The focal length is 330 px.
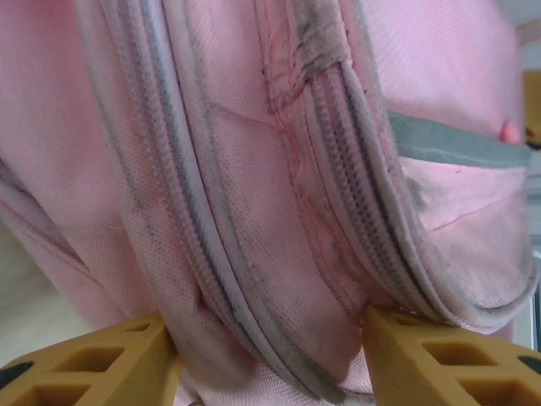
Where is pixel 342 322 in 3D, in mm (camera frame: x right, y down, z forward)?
(21, 34, 91)

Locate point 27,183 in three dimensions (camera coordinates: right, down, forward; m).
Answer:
(-0.059, -0.004, 0.080)

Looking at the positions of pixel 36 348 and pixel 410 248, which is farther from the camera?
pixel 36 348

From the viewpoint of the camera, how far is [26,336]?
3.95 inches

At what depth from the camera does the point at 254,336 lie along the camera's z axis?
75 mm

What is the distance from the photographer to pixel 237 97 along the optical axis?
75 millimetres

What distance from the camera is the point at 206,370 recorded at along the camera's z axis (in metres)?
0.081

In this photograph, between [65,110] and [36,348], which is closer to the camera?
[65,110]

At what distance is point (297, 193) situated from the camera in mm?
83

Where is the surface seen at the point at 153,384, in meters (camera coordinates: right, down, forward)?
(-0.025, 0.041, 0.072)

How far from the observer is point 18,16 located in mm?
78

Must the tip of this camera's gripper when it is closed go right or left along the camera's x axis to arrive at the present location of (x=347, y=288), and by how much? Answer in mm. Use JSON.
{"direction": "right", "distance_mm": 21}

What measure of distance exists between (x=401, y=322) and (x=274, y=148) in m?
0.052

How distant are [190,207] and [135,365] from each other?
3.3 cm

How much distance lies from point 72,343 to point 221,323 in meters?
0.033

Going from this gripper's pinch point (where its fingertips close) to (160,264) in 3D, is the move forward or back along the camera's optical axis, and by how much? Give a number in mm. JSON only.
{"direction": "back", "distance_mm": 22}

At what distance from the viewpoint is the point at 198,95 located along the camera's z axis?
68 mm

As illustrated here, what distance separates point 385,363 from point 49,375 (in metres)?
0.070

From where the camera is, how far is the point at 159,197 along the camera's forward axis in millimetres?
70

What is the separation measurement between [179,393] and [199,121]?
72 mm

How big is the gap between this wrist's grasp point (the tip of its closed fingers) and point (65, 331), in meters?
0.069

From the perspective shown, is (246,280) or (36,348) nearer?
(246,280)

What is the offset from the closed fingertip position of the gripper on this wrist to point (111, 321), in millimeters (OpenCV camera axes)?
(-47, 1, 2)

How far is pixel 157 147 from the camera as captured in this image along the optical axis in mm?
66
